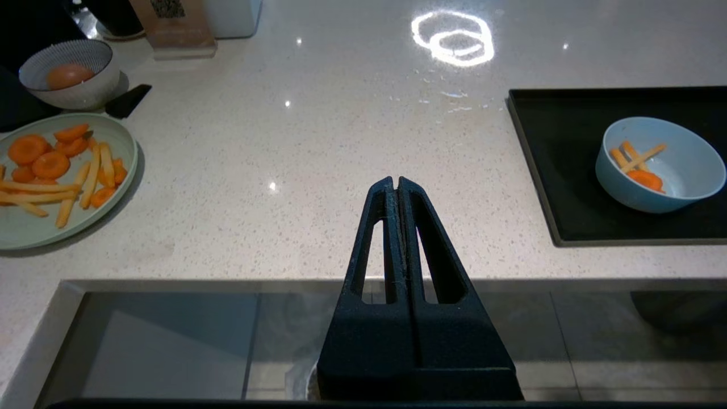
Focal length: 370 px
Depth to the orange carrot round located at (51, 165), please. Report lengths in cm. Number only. 45.4
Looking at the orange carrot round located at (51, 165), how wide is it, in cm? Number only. 3.8
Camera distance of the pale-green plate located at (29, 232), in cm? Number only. 40.8
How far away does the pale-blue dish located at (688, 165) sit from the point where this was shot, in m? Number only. 0.425
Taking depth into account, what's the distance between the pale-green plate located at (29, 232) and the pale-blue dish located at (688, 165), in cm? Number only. 75.5
